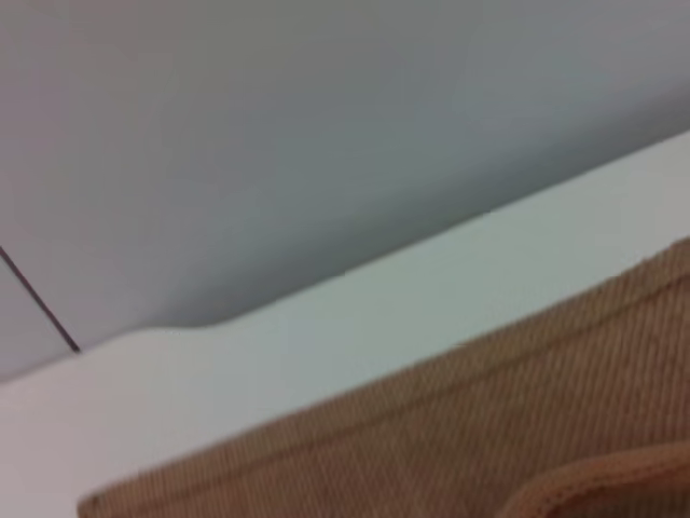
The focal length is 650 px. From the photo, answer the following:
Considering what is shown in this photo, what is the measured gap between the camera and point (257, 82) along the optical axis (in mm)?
304

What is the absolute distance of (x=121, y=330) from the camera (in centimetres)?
36.9

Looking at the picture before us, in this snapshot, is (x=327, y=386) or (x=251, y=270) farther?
(x=251, y=270)

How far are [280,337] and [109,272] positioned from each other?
0.097 metres

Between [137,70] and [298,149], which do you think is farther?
[298,149]

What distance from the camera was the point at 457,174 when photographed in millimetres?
361

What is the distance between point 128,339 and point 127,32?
0.546 ft

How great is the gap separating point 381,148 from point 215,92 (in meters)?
0.089

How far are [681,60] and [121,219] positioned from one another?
305mm

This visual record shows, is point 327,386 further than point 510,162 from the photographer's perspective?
No

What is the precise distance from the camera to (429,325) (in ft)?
1.023

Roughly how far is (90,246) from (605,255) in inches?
9.97

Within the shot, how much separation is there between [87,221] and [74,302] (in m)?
0.053

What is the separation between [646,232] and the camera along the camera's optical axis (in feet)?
1.044

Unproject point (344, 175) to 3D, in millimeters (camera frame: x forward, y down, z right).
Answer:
(345, -45, 3)

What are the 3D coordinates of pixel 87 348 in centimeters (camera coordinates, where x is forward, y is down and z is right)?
(37.0, 4.8, -14.0)

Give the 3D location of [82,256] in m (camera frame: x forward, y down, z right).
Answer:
(0.338, -0.003, -0.130)

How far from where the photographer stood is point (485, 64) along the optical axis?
1.072 ft

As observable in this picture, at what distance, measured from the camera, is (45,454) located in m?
0.321

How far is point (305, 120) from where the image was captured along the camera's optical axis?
0.321m

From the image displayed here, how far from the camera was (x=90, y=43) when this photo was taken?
278 mm
